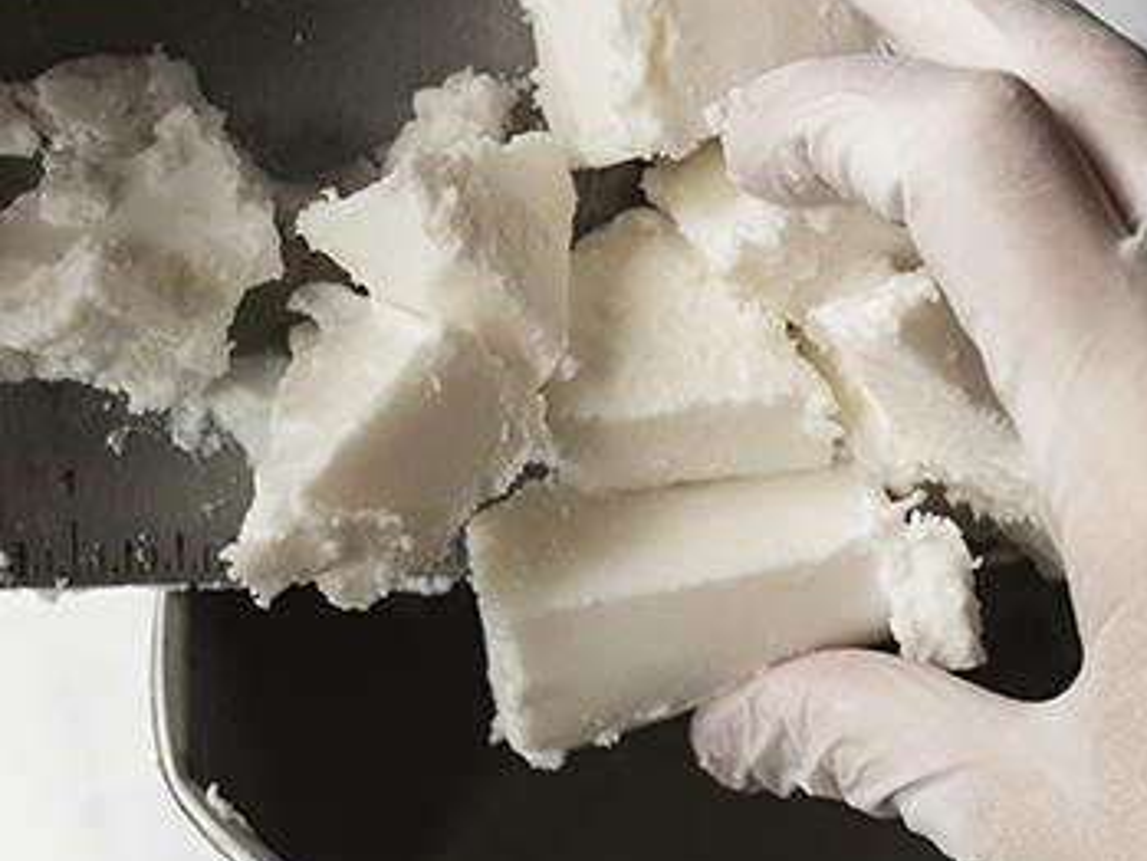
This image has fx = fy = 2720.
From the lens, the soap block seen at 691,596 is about 14.2 inches away.
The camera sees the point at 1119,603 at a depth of 12.6 inches.
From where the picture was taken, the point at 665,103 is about 14.0 inches away.
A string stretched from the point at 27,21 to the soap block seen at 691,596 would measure 4.6 inches.
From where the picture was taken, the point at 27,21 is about 14.1 inches away.
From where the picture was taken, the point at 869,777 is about 13.8 inches away.
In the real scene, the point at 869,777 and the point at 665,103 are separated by 3.6 inches, point to point.
